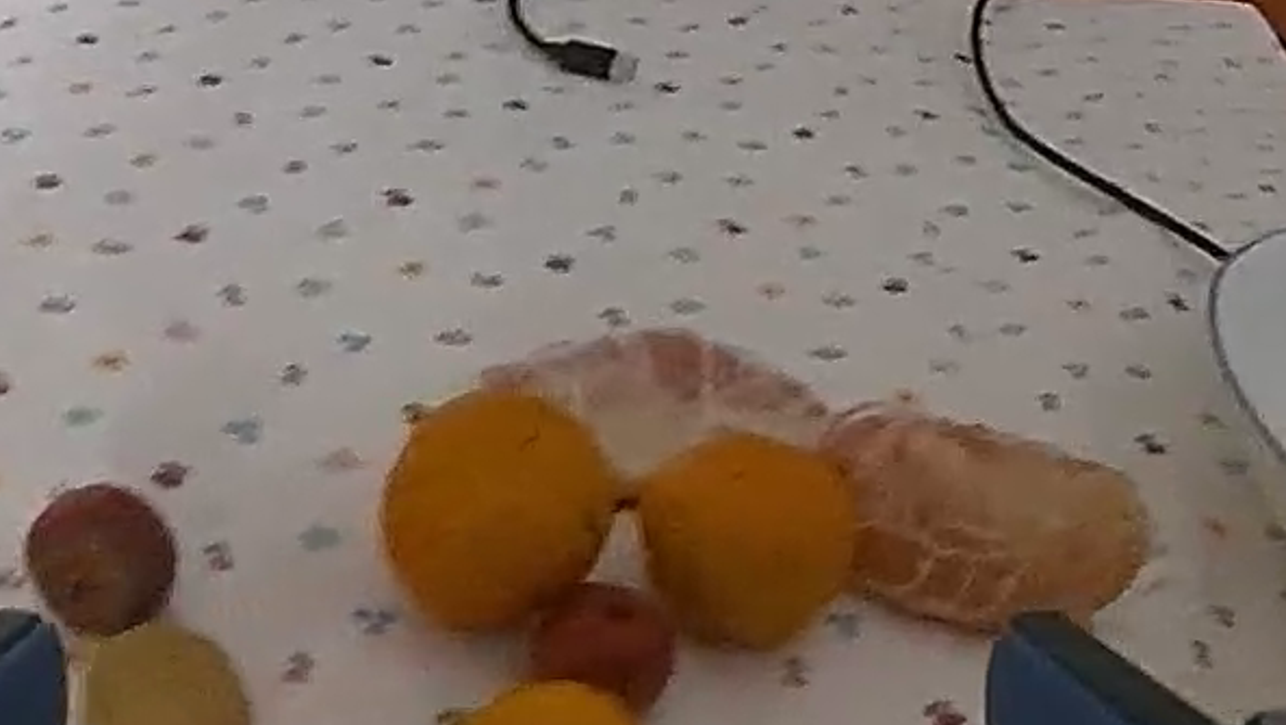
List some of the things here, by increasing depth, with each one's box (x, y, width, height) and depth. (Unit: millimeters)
- green-brown round fruit: [24, 482, 154, 156], 257 mm
- orange fruit: [380, 389, 240, 243], 267 mm
- orange fruit: [638, 432, 219, 217], 278 mm
- peeled citrus fruit: [824, 404, 328, 228], 295 mm
- peeled citrus fruit: [481, 328, 347, 147], 327 mm

